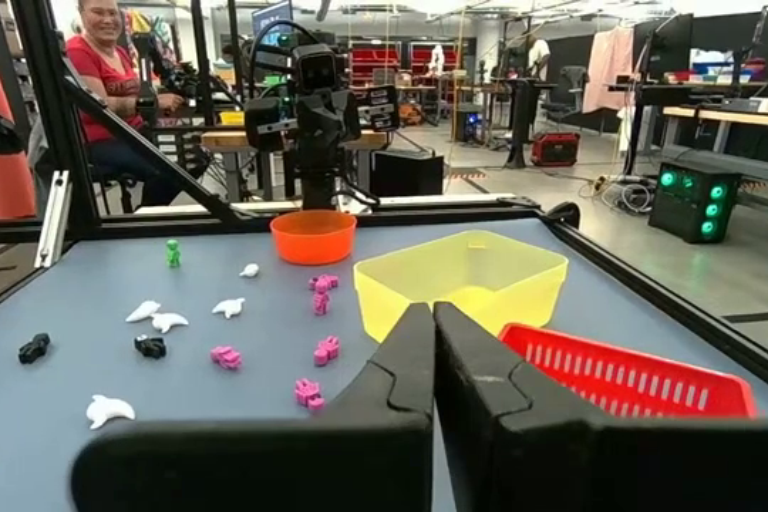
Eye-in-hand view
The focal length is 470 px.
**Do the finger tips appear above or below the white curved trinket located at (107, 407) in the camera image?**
In the camera image, the finger tips are above the white curved trinket located at (107, 407).

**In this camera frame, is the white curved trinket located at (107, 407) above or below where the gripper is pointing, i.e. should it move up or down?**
Down, toward the white curved trinket located at (107, 407).

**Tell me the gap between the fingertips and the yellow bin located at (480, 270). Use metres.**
Around 0.416 m, I'd say.

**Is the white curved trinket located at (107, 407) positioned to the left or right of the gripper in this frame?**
Left.

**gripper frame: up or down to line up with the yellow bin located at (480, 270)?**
It's down.

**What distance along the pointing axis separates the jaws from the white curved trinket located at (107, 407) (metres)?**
That'd be 0.182 m.

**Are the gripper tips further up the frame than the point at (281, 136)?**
No.

